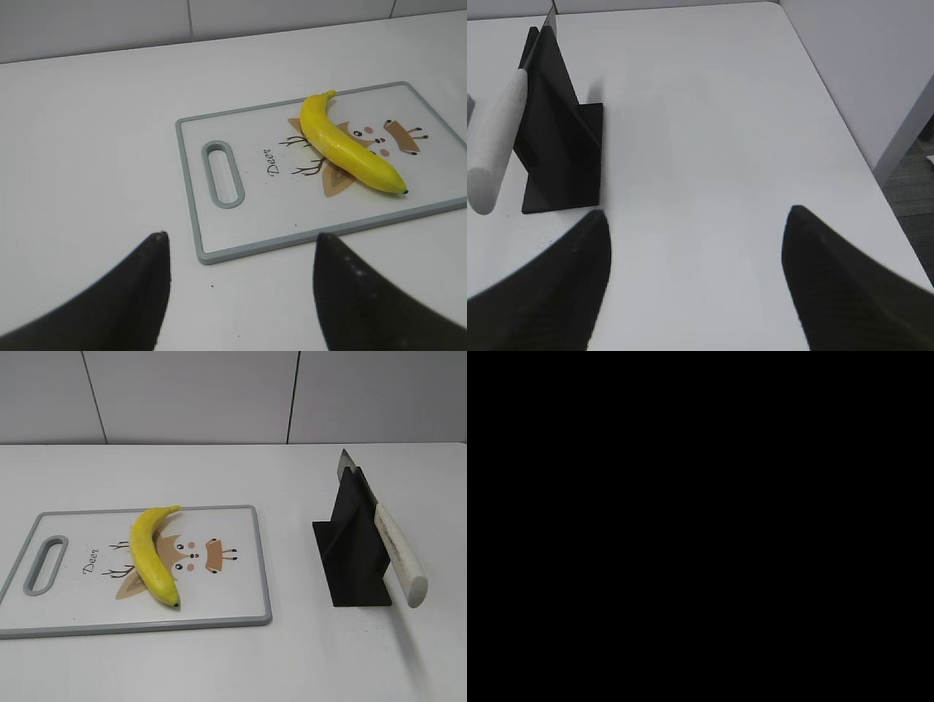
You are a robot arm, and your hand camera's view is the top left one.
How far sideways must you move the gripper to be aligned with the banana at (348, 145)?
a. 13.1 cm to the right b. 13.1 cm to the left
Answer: a
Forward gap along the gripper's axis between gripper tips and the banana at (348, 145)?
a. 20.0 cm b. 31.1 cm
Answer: b
